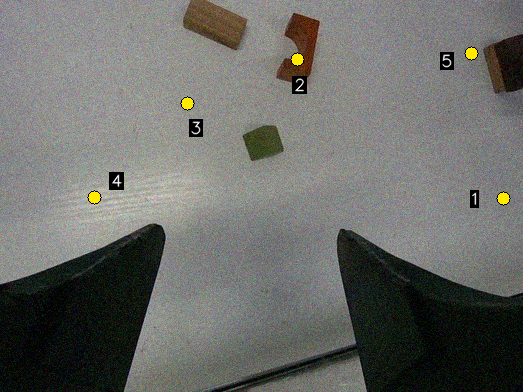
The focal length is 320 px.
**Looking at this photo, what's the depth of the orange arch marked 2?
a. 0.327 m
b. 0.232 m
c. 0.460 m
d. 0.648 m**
a

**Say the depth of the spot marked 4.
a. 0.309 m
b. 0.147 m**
a

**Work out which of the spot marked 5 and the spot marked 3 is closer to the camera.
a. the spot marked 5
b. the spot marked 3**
b

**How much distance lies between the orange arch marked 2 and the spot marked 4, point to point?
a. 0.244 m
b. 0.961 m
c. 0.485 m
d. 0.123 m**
a

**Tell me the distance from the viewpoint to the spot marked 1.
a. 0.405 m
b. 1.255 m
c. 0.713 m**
a

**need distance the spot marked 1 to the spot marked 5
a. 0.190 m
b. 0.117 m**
a

